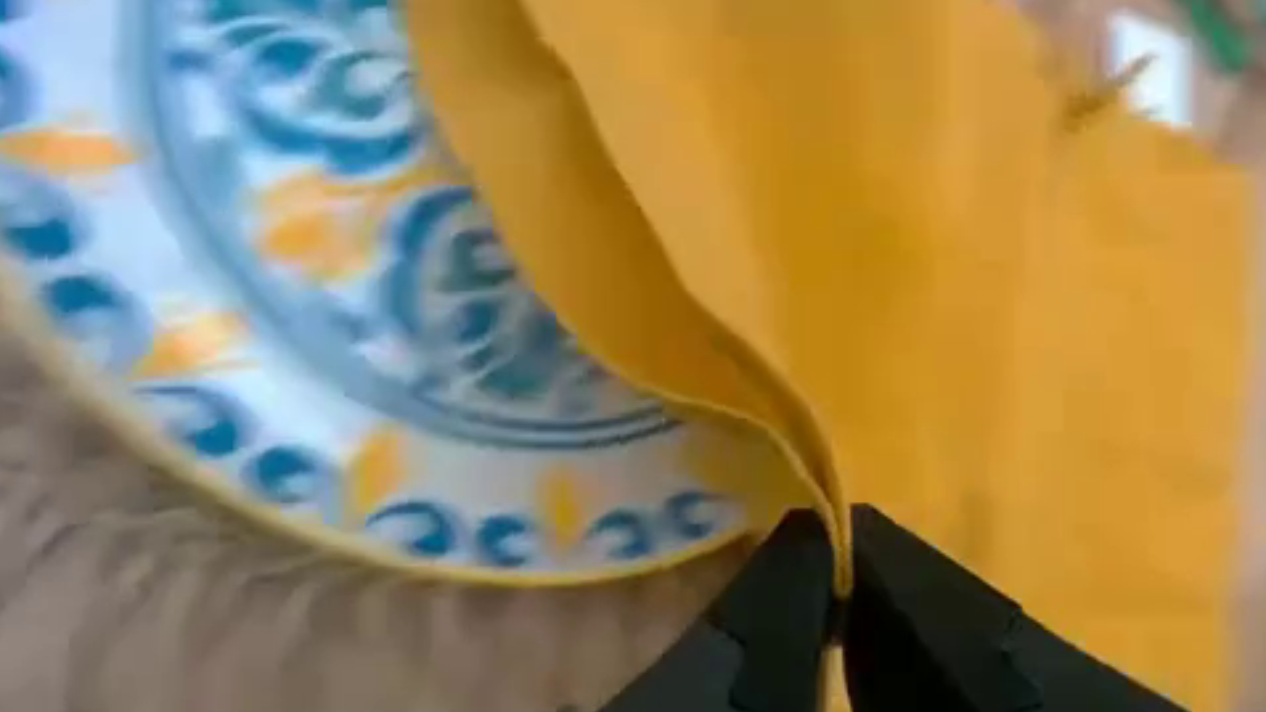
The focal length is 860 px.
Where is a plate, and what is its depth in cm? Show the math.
Location: (213, 205)
Edges: (66, 381), (447, 151)
Size in the image = sqrt((447 - 66)^2 + (381 - 151)^2) = 445 px
Physical size: about 7.6 cm
Distance = focal length * physical size / size in the image = 860 * 7.6 / 445 = 14.7 cm
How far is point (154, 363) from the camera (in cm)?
14.1
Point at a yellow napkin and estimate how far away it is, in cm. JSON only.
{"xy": [949, 242], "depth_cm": 24.3}
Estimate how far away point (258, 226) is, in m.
0.15
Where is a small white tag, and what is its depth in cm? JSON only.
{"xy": [1161, 91], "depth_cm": 33.3}
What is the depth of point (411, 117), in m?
0.17
